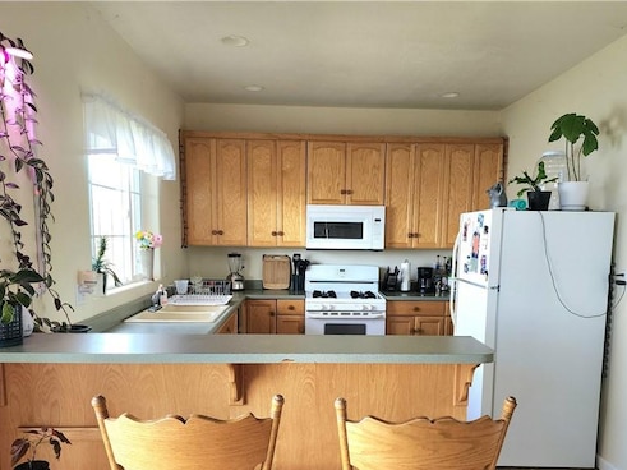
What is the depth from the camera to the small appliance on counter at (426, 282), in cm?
519.1
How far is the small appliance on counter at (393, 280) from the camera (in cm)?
527.7
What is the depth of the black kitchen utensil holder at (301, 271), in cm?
518.4
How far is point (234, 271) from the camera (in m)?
5.154
